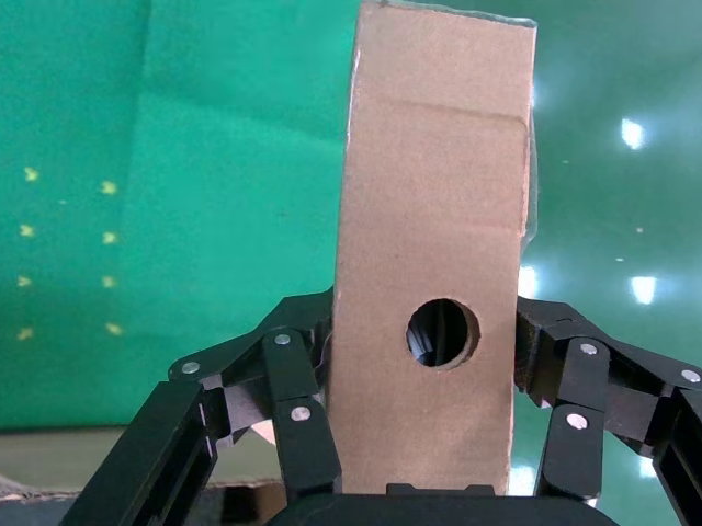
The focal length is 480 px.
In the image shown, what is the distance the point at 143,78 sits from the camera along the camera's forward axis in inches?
22.39

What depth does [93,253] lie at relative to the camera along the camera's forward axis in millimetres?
527

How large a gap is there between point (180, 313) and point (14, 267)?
6.34 inches

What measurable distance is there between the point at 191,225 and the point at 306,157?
0.170 m

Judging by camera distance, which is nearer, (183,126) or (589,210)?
(183,126)

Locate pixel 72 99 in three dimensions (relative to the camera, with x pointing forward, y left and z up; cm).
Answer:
(53.9, 29.9, 17.7)

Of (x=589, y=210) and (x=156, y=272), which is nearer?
(x=156, y=272)

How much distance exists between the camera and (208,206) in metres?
0.578

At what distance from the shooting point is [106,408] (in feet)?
1.701

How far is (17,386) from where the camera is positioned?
49.0cm

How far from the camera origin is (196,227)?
0.570m

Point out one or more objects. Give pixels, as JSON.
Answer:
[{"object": "box", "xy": [436, 252]}]

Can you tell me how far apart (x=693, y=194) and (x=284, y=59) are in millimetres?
801

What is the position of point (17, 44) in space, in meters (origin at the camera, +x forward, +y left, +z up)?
(0.527, 0.347, 0.229)

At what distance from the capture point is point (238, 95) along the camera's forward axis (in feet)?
1.993

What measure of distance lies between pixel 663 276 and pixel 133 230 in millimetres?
856

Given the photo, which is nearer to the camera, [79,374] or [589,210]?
[79,374]

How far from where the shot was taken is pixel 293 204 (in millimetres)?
616
